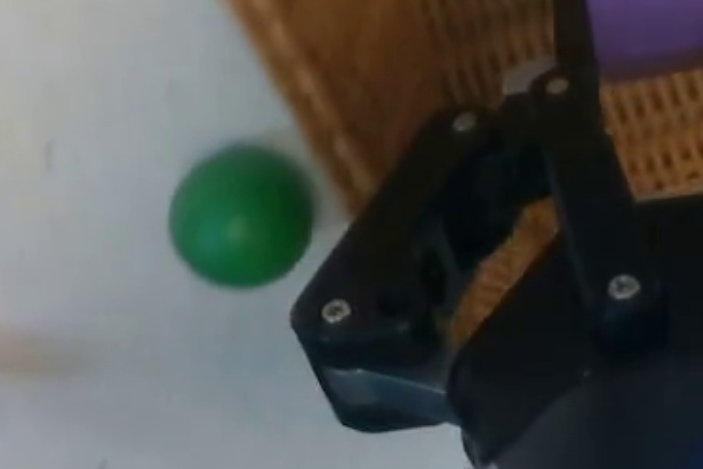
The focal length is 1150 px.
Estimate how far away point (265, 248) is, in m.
0.351
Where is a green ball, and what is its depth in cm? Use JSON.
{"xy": [242, 203], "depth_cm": 34.8}
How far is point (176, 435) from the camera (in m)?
0.474
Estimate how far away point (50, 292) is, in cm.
41.4
